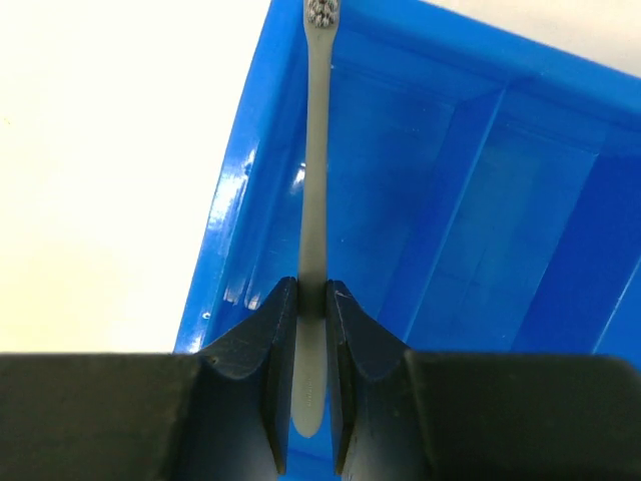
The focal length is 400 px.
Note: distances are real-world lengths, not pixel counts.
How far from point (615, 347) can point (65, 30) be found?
317mm

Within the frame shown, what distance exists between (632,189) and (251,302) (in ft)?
0.672

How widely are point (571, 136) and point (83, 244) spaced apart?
0.276 m

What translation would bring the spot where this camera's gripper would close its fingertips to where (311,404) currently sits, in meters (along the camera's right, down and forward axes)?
(0.000, 0.049, 0.013)

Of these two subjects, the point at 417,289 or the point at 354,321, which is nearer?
the point at 354,321

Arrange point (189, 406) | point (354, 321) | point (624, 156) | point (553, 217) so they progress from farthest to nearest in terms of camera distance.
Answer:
point (553, 217) → point (624, 156) → point (354, 321) → point (189, 406)

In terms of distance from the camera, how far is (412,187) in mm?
219

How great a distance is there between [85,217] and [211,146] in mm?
87

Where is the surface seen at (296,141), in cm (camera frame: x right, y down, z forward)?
(-1.2, -5.3, 21.4)

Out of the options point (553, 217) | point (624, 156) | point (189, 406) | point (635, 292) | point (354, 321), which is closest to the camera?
point (189, 406)

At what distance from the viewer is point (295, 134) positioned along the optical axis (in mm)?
212

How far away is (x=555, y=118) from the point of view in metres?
0.175

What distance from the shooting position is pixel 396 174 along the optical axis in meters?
0.217

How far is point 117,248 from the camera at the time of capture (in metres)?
0.232

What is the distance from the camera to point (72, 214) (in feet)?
0.750

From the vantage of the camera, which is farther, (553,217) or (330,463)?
(553,217)

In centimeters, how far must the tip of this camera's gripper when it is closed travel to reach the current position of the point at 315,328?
1.5

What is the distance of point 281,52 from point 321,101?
0.073ft

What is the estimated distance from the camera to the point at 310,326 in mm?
141

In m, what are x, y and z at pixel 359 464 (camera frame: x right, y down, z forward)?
(0.007, 0.038, 0.066)

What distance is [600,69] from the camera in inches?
5.13

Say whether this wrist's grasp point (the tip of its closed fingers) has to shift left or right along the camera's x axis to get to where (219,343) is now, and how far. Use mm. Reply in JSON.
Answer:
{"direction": "left", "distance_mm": 18}

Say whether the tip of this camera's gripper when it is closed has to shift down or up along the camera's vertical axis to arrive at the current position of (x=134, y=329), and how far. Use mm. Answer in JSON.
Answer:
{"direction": "down", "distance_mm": 37}

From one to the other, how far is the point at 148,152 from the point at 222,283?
11.3cm

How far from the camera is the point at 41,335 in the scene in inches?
9.62

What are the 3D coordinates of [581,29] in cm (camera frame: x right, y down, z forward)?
(13.9, -11.0, 20.5)

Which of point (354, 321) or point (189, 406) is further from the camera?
point (354, 321)
